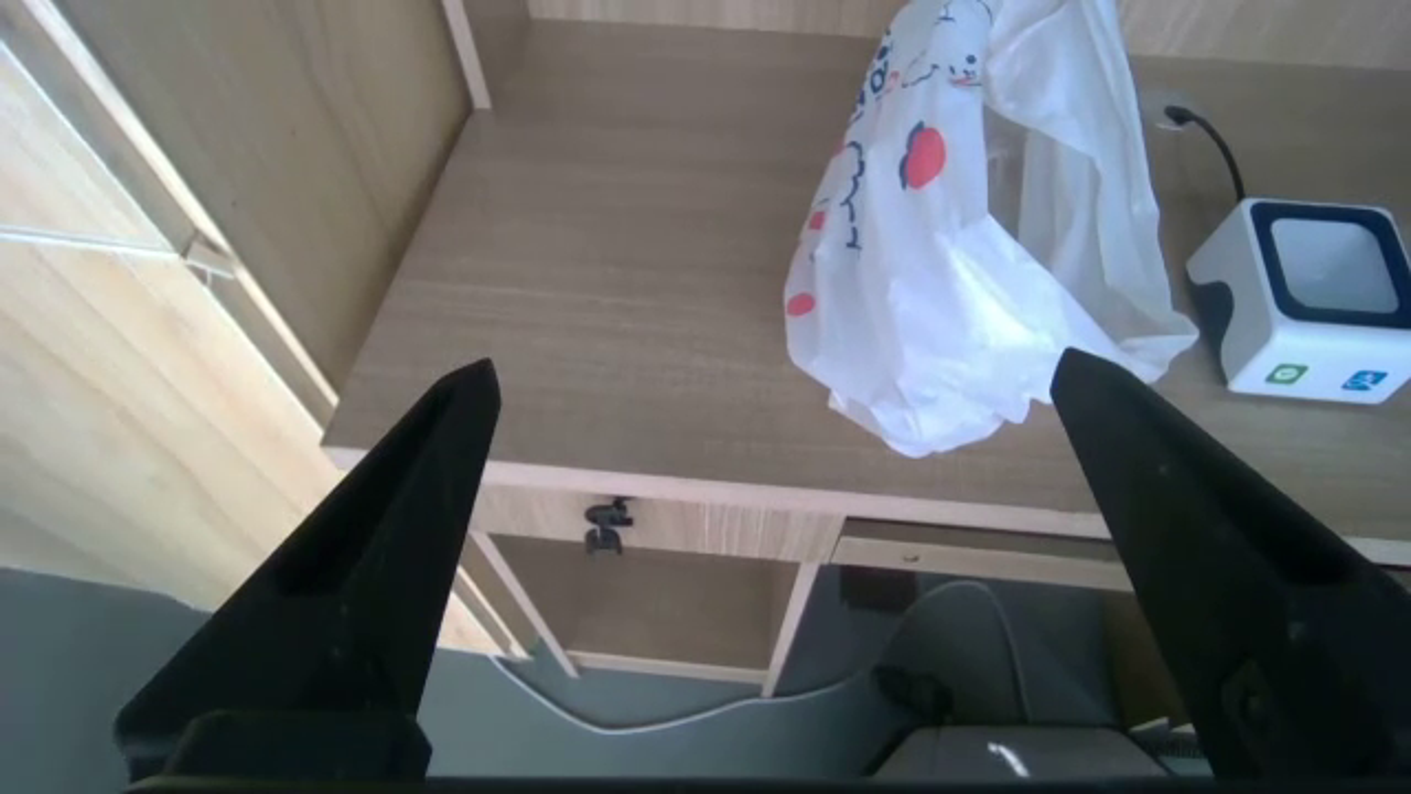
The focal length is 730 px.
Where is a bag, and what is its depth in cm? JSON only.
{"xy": [968, 243], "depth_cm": 30.2}
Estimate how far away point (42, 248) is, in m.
0.375
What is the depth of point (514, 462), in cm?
42.6
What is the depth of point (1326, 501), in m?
0.424
